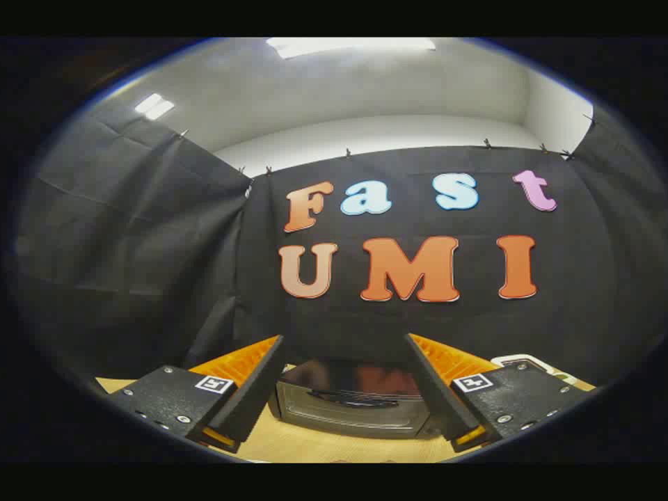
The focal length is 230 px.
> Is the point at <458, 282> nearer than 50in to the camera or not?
Yes.
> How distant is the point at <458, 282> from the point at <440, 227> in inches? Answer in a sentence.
I get 10.6in.
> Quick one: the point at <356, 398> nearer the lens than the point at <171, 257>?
Yes.
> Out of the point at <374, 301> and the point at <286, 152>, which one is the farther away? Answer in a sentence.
My answer is the point at <286, 152>.
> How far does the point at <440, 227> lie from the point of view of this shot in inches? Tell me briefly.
Approximately 33.9in.
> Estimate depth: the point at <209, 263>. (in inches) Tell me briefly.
Approximately 44.0in.
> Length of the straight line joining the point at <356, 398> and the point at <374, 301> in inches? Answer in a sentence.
I'd say 23.4in.
